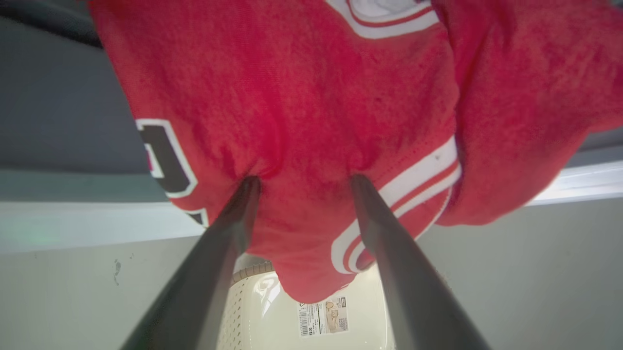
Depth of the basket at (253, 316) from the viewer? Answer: That's 39.0 cm.
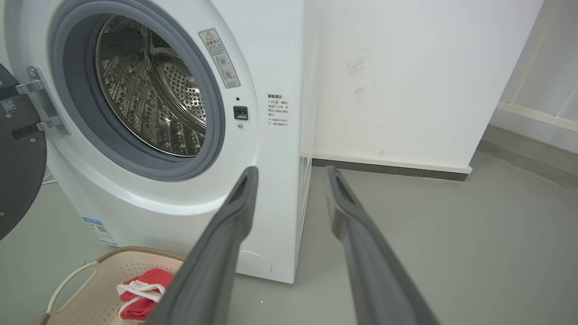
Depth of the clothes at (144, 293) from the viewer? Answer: That's 45.3 cm.
